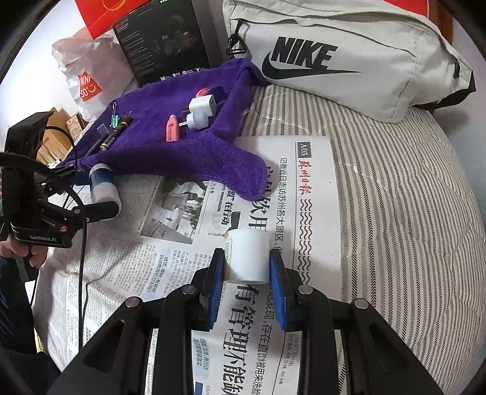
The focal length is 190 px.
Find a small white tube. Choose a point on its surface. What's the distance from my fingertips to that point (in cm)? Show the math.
Where the fingertips would meet: at (248, 257), depth ≈ 12.9 cm
Small white tube: at (247, 247), depth ≈ 10.6 cm
Forward = object depth − fingertip depth = 10.6 − 12.9 = -2.3 cm
Right of the fingertips ≈ -0.1 cm
Down from the fingertips ≈ -1.3 cm
Straight-line distance = √(forward² + right² + down²) = √((-2.3)² + (-0.1)² + (-1.3)²) = 2.6 cm
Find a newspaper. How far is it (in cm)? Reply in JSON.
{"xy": [167, 231], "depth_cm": 15.5}
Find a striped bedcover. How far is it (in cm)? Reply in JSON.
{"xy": [398, 239], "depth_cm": 11.8}
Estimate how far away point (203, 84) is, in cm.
27.1
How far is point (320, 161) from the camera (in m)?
0.154
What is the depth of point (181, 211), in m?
0.163
